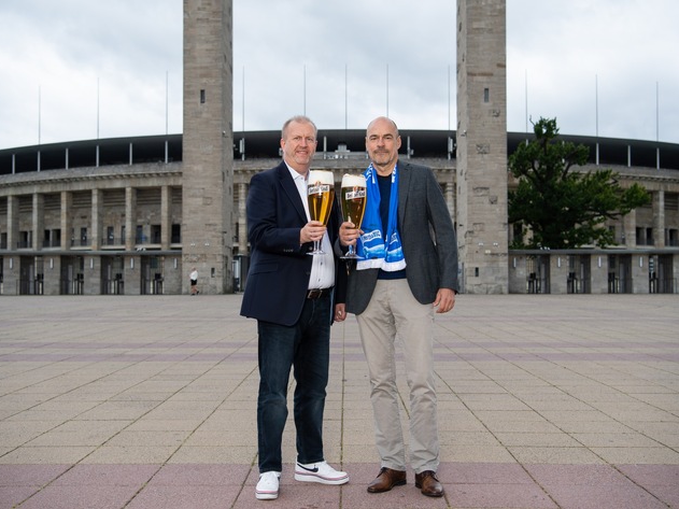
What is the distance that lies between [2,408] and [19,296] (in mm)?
33562

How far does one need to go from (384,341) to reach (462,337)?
8.71 m

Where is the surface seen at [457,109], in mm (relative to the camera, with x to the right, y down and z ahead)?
(7307, -8970, 39806)

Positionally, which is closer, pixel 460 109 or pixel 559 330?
pixel 559 330

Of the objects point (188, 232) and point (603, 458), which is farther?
point (188, 232)

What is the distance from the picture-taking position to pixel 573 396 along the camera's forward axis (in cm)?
647

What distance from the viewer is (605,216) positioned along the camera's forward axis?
4174 centimetres

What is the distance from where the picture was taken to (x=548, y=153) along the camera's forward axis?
4177cm

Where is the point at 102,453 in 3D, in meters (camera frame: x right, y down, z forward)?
(-1.65, 1.39, 4.49)

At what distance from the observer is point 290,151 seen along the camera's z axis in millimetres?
3879

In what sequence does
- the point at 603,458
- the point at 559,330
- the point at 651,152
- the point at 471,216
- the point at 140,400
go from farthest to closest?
the point at 651,152, the point at 471,216, the point at 559,330, the point at 140,400, the point at 603,458

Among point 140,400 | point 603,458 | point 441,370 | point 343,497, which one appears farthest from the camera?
point 441,370

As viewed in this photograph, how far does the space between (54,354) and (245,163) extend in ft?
155

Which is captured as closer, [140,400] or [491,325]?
[140,400]

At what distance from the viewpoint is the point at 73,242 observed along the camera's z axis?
6090 centimetres

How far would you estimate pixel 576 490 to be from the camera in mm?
3694

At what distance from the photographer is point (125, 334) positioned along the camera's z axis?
42.9ft

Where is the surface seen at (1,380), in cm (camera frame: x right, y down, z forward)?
(-396, 147, 756)

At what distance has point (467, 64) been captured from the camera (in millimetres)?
36525

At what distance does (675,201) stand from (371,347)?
67541mm

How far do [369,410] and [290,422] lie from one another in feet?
2.64

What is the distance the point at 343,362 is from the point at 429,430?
210 inches

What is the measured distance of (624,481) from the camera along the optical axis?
12.6 ft
